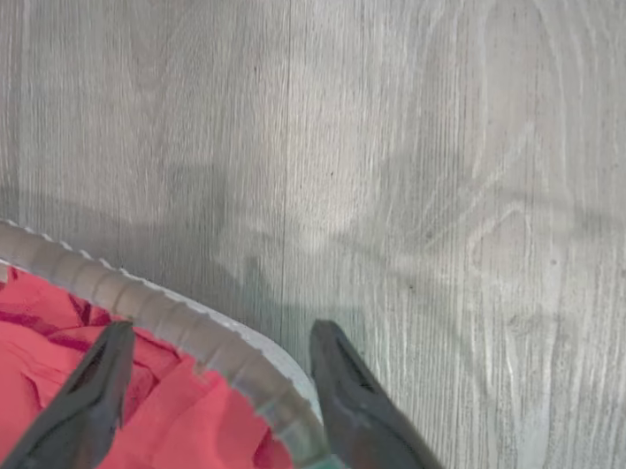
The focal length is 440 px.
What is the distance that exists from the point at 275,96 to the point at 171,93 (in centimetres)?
6.4

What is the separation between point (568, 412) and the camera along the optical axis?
23.4 cm

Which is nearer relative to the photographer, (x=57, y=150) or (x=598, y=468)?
(x=598, y=468)

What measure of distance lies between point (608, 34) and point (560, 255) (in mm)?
108

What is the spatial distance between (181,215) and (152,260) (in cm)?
3.4

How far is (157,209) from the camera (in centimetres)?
25.6

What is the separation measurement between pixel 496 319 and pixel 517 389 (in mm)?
36

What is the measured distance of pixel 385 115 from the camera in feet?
0.813

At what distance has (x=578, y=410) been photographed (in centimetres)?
23.3

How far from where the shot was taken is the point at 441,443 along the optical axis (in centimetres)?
23.6

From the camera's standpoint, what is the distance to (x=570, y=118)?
0.241 metres

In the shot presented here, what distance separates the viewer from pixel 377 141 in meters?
0.248

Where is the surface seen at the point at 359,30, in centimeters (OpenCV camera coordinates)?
(2.3, -10.9, 25.1)

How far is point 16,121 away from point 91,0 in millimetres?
94

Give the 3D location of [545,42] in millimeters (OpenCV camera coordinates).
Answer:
(111, -93, 244)

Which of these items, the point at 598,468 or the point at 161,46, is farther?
the point at 161,46

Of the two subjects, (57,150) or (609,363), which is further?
(57,150)

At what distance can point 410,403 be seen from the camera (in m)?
0.238

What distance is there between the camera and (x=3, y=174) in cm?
26.5

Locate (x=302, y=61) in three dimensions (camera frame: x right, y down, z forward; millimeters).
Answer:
(-7, -96, 253)

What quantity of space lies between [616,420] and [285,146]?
8.34 inches
